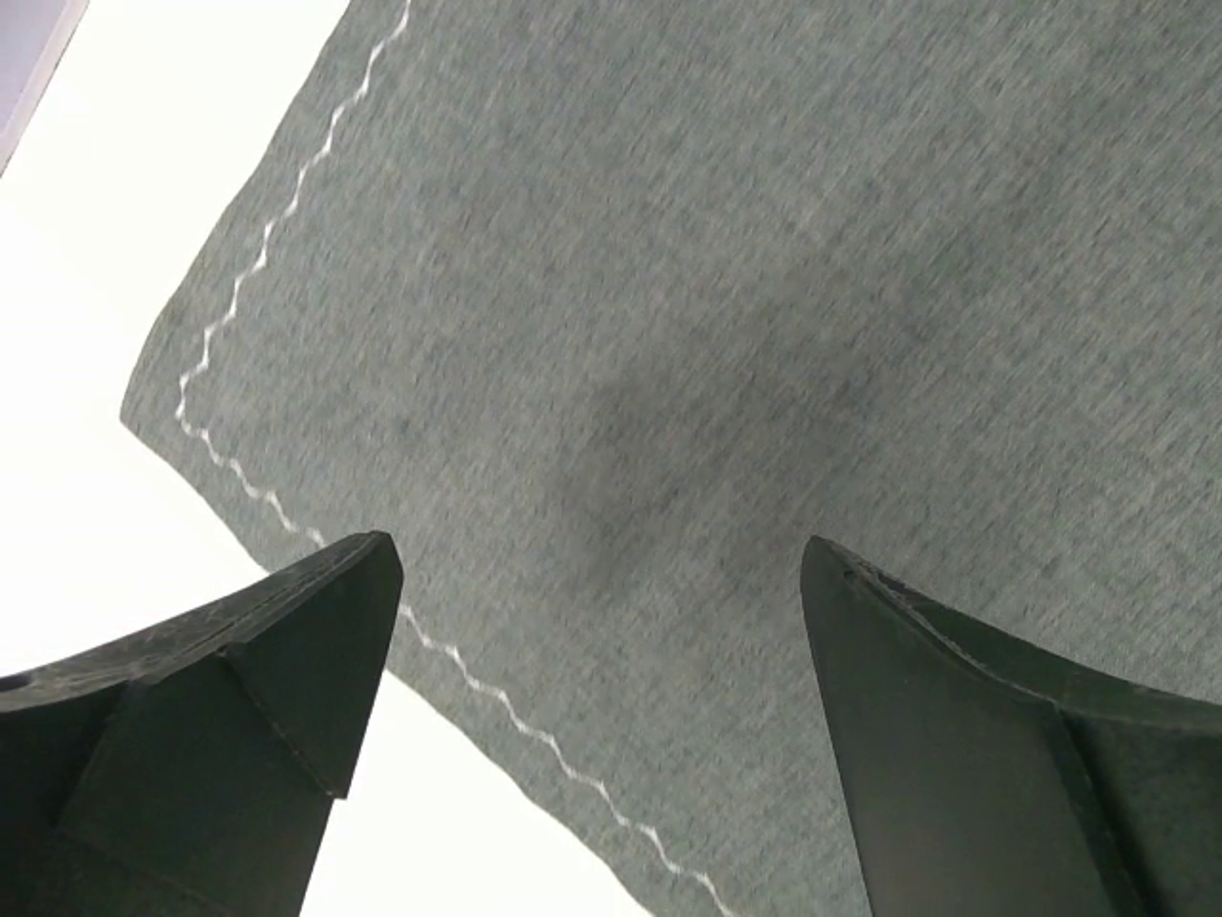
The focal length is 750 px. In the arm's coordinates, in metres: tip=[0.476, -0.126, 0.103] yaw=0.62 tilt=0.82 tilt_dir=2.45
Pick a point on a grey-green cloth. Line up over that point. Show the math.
Grey-green cloth: pixel (642, 295)
Where the gripper would land: (676, 491)
Offset right in the image ≈ -0.011 m
Offset up in the image ≈ 0.061 m
Image right, in the arm's axes = (cos(yaw), sin(yaw)) = (cos(0.62), sin(0.62)) = (0.814, 0.581)
Image up, in the arm's axes = (-sin(yaw), cos(yaw)) = (-0.581, 0.814)
Move = offset right × image right + offset up × image up = -0.011 × (0.814, 0.581) + 0.061 × (-0.581, 0.814) = (-0.044, 0.043) m
Goal = tip + move = (0.476, -0.126) + (-0.044, 0.043) = (0.432, -0.083) m
Distance to move = √((-0.044)² + 0.043²) = 0.062 m
Lined up before moving (within 0.02 m)? 0.062 ≥ 0.02, so no
